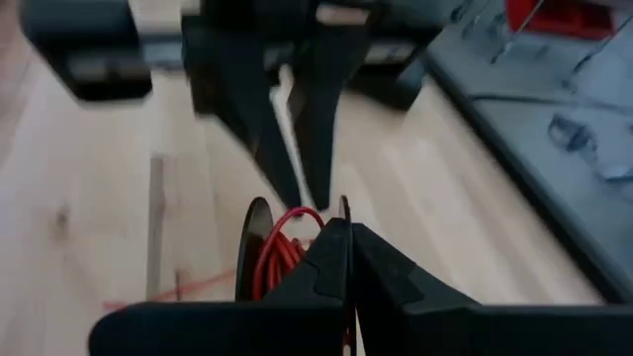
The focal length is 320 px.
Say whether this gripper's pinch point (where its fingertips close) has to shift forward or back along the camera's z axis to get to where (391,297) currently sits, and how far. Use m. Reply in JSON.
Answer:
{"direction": "back", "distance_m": 0.047}

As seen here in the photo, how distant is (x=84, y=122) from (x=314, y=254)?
0.270 metres

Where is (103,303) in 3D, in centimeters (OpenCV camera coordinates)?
(-12.3, 7.1, 18.2)

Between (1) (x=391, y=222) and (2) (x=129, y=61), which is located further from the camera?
(1) (x=391, y=222)

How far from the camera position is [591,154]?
6.702 feet

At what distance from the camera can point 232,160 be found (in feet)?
0.897

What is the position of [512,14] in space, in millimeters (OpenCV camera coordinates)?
(1528, -1301, 2496)

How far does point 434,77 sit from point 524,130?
6.406 feet

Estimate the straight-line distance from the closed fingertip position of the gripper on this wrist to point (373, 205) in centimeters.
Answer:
17.8

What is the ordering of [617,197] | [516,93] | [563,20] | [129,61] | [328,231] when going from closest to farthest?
[328,231]
[129,61]
[617,197]
[516,93]
[563,20]

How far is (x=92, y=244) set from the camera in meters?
0.201

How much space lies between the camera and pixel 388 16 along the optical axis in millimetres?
156

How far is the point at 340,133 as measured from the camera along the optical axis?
33.5 cm

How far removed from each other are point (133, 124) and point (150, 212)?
9.2 centimetres

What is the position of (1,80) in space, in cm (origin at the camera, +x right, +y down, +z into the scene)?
(-26.1, -8.2, 26.3)

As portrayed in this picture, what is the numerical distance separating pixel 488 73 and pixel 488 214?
252.7cm

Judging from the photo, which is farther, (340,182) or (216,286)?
(340,182)

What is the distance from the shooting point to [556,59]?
303.2 centimetres

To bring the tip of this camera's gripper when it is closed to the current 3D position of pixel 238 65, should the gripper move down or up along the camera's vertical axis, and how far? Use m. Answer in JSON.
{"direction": "up", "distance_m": 0.066}

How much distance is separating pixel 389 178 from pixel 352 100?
11.8cm

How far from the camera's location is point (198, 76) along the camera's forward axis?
14.1 centimetres

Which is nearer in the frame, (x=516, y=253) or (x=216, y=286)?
(x=216, y=286)

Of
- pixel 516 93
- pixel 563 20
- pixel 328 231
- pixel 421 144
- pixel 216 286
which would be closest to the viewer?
pixel 328 231

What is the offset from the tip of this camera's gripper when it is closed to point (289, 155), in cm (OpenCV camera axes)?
(-2.3, -2.9, 3.3)

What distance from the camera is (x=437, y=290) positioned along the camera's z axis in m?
0.062

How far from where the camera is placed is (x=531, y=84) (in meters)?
2.509

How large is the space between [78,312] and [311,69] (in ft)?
0.597
